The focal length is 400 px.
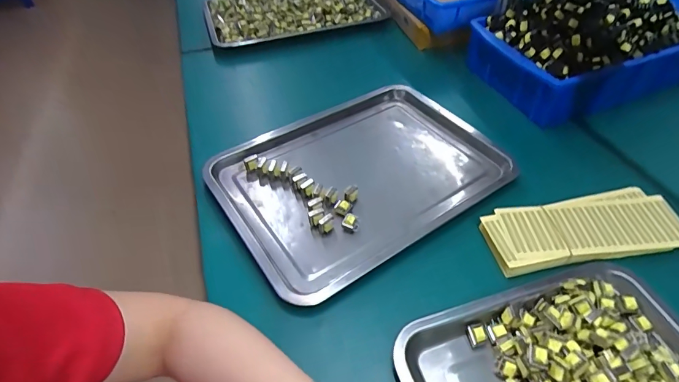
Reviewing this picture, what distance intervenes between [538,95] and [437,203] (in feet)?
0.78

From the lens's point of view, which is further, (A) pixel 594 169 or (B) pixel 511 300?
(A) pixel 594 169

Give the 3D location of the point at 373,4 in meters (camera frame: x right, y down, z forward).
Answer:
(0.079, -0.429, 0.917)

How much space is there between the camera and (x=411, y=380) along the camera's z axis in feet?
1.26

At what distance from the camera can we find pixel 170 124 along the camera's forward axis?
1396 millimetres

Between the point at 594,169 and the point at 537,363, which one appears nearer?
the point at 537,363

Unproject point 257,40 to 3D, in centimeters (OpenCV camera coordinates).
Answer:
(-16.4, -30.3, 80.6)

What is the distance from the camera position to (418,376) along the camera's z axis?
15.15 inches

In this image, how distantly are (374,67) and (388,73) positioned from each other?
0.118 feet

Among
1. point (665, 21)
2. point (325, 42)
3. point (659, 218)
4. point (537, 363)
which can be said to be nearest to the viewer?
point (537, 363)

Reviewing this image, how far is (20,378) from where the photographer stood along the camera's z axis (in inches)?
9.60

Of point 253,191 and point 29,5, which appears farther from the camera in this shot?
point 29,5

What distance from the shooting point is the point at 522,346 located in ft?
1.24

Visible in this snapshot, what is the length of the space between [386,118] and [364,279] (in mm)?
323

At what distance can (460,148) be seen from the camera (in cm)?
60.9

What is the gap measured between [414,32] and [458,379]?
26.15 inches

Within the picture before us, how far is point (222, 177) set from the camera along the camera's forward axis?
56.8cm

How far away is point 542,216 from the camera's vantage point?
493 mm

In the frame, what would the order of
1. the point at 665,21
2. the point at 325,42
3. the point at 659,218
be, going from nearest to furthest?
the point at 659,218, the point at 665,21, the point at 325,42

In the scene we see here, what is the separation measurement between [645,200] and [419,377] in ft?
1.23

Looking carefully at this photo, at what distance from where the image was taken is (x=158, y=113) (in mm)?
1389

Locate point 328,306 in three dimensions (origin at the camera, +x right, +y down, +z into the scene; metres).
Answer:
(-0.012, 0.122, 0.427)

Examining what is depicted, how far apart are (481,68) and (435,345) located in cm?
51.9
